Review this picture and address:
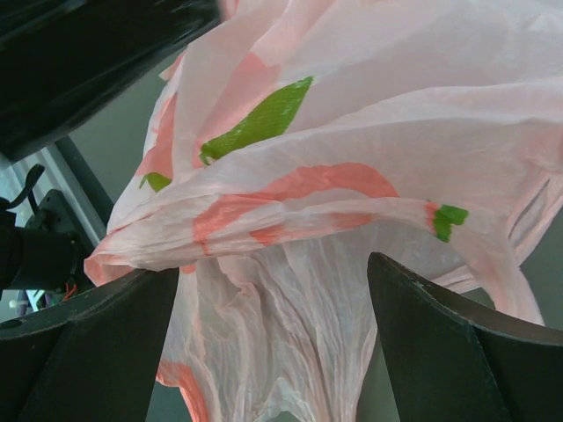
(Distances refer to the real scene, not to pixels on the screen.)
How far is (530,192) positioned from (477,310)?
0.416 ft

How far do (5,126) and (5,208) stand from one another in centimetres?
30.2

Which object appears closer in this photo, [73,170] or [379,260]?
[379,260]

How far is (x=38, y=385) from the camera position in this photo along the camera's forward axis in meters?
0.062

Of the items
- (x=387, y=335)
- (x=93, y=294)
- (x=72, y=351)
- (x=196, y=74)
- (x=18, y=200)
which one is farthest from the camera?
(x=18, y=200)

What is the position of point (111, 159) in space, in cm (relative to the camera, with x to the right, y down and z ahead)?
(-19.9, -6.4, 40.2)

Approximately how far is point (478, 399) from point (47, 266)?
37.8 cm

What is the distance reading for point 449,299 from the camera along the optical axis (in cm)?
9.5

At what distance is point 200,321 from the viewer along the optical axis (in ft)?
0.784

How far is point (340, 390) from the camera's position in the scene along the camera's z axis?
0.211 metres

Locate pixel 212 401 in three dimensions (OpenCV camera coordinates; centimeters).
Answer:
(-4.4, 12.0, 21.9)

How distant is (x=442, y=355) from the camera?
84 millimetres

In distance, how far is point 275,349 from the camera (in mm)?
226

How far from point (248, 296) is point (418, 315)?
0.502ft

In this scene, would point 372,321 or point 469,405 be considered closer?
point 469,405

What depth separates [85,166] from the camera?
1.381ft

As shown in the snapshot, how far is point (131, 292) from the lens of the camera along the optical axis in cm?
10.0

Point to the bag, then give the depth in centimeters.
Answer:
(298, 308), 23.0 centimeters
